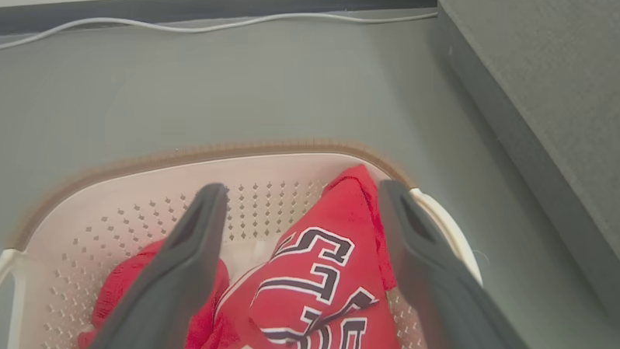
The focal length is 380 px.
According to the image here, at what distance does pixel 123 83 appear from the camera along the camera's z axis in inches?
20.91

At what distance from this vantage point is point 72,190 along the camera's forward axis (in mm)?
274

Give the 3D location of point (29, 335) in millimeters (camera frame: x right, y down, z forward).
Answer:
(-182, 105, 244)

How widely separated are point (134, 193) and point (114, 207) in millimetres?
20

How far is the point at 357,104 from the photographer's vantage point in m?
0.559

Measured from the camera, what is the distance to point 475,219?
480 millimetres

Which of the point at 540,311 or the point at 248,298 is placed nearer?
the point at 248,298

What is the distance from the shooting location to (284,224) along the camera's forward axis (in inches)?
15.67

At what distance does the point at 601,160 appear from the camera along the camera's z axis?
33.7cm

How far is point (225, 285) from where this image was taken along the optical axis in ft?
1.149

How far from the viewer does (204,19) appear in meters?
0.618

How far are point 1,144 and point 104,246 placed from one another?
26.2 cm

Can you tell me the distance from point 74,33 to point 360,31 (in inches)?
17.95

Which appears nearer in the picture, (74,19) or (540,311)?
(540,311)

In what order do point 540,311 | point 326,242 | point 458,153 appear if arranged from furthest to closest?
point 458,153 > point 540,311 > point 326,242

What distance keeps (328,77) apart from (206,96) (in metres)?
0.185

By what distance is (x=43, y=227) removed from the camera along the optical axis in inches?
10.44

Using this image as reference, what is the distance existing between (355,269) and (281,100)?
0.330 m

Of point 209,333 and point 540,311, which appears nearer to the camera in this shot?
point 209,333

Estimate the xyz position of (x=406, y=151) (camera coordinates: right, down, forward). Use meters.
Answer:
(0.134, -0.032, 0.523)

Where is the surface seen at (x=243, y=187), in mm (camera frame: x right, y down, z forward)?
(-59, 12, 345)

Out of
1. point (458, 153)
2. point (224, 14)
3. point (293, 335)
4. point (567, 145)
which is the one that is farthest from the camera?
point (224, 14)

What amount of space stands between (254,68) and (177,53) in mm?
119
